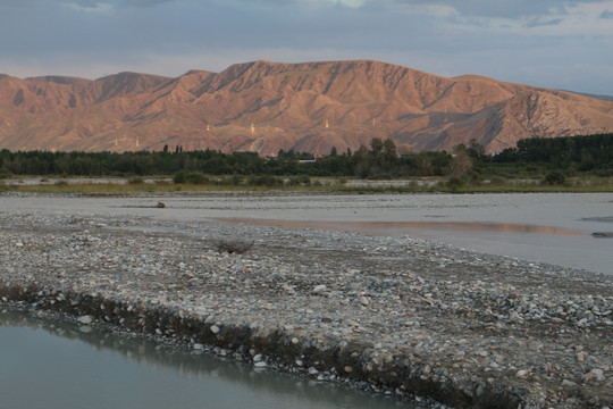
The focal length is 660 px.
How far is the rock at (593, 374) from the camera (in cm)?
878.9
